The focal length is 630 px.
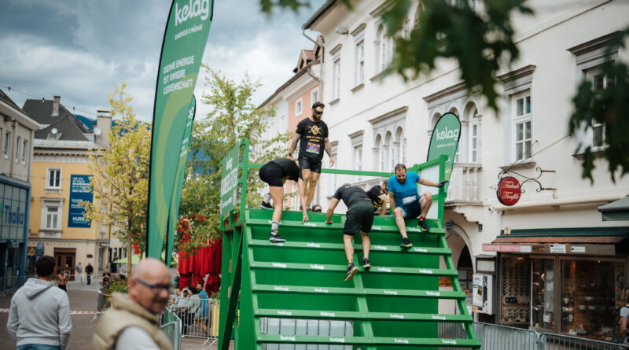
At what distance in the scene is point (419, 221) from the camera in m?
9.91

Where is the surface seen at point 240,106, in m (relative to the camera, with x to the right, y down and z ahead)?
(-3.29, -3.03, 28.03)

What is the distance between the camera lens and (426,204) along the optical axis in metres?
9.98

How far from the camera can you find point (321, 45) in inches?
1243

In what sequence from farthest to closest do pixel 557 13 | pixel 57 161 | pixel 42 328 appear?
pixel 57 161 → pixel 557 13 → pixel 42 328

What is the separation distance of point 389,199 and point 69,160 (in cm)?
5889

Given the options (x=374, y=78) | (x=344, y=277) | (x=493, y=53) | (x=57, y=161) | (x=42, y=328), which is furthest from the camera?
(x=57, y=161)

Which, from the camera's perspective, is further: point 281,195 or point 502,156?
point 502,156

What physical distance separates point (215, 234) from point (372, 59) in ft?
31.3

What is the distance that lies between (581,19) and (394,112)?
932 centimetres

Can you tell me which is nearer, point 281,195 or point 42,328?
point 42,328

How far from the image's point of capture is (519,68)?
15.9 metres

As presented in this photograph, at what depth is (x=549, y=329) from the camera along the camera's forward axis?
48.0ft

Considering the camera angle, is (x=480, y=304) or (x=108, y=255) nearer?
(x=480, y=304)

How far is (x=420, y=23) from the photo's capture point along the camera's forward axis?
3053 millimetres

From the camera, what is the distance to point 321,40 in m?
31.8

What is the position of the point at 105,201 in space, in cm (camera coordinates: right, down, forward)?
(-2117, 271, 6412)

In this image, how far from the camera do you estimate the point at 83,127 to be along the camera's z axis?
70.7 m

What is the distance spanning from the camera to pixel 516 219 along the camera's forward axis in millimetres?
15922

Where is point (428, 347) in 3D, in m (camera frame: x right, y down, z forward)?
(1.49, 2.24, 8.21)

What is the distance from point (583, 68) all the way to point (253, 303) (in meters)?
9.83

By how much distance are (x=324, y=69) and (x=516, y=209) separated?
16.9 meters

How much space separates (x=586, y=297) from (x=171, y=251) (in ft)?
31.1
